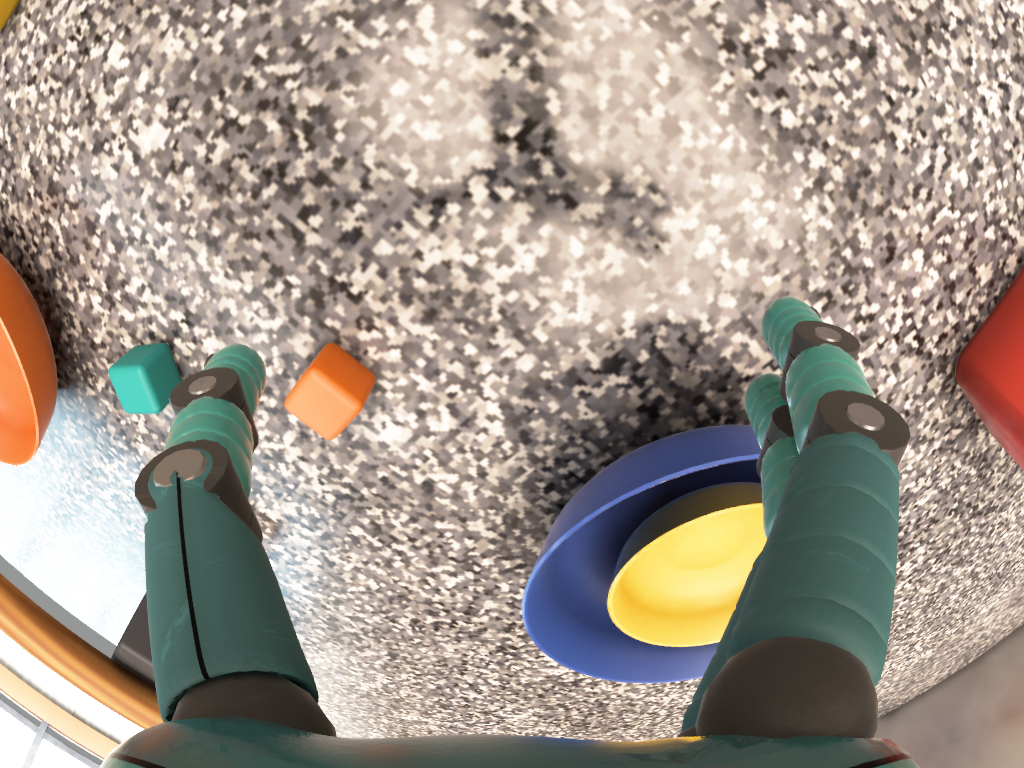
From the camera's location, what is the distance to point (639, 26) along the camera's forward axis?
0.145 metres

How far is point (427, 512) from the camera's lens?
268 mm

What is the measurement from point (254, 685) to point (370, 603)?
0.305 m

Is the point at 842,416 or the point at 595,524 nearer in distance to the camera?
the point at 842,416

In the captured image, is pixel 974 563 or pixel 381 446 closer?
pixel 381 446

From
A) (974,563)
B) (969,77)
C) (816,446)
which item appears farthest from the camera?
(974,563)

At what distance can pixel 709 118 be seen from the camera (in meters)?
0.161

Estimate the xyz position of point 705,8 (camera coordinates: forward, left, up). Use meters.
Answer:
(0.139, -0.069, 0.135)

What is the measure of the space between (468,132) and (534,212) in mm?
39

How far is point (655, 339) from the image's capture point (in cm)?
21.0

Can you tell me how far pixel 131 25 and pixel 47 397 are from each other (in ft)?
0.635

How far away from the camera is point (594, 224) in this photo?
186 mm

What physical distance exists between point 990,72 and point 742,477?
0.806 ft

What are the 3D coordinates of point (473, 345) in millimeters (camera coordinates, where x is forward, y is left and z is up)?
(215, 16, 16)

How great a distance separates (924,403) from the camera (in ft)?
0.731

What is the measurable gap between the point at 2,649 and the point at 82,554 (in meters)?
0.916

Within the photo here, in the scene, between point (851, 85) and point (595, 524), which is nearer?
point (851, 85)

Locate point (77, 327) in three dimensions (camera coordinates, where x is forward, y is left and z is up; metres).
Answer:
(0.213, 0.245, 0.032)

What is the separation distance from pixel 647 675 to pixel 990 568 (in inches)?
15.48

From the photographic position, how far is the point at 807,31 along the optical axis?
5.44 inches

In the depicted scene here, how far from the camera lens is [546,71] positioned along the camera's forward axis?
6.15 inches

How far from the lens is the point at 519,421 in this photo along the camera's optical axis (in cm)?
23.4

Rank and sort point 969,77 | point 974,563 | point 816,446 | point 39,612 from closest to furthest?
point 816,446, point 969,77, point 39,612, point 974,563
